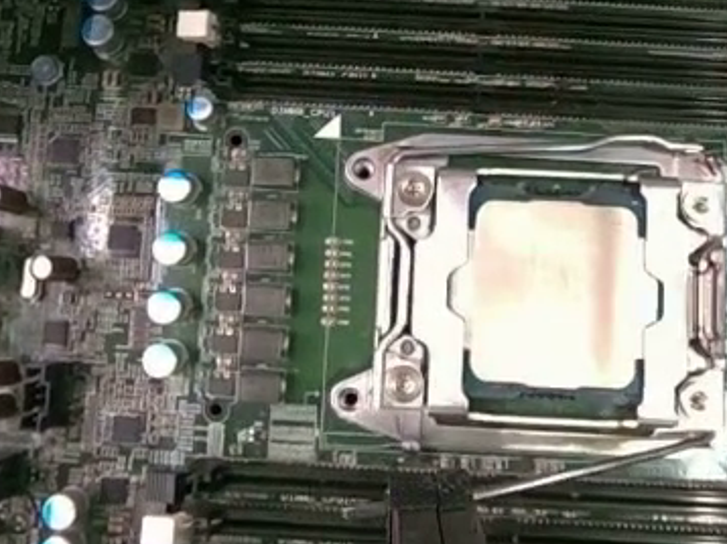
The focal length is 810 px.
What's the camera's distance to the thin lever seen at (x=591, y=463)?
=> Approximately 193 mm
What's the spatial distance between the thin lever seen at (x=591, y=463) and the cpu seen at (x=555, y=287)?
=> Approximately 43 mm
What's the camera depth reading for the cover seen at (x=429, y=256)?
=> Approximately 192 mm
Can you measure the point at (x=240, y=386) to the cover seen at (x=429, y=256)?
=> Approximately 54 mm
